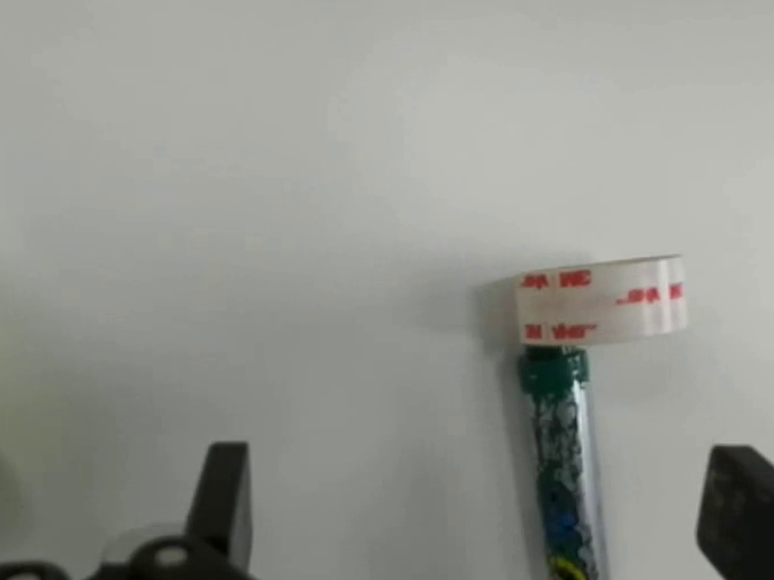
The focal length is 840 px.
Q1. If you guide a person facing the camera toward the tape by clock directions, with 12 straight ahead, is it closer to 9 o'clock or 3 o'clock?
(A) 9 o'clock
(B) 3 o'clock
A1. A

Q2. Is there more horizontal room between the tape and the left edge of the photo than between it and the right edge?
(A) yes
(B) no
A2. A

